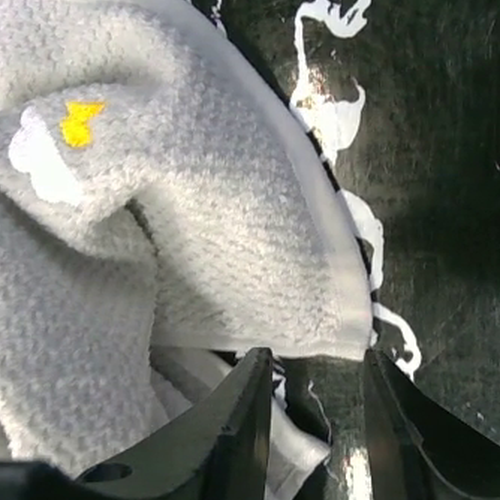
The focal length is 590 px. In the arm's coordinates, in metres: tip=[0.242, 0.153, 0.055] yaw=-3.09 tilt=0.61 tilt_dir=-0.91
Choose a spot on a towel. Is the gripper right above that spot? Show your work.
Towel: pixel (123, 198)
Where the gripper would land: (368, 300)
Error right in the picture ~ -0.057 m
Error up in the picture ~ 0.038 m
Picture right, in the arm's axes = (cos(yaw), sin(yaw)) = (cos(-3.09), sin(-3.09)) = (-0.999, -0.052)
Picture up, in the arm's axes = (-sin(yaw), cos(yaw)) = (0.052, -0.999)
Move = error right * picture right + error up * picture up = -0.057 * (-0.999, -0.052) + 0.038 * (0.052, -0.999) = (0.059, -0.035) m
New position = tip + move = (0.242, 0.153) + (0.059, -0.035) = (0.301, 0.118) m
Distance to move = sqrt(0.059**2 + (-0.035)**2) = 0.069 m
Lined up (within 0.02 m)? 0.069 >= 0.02, so no
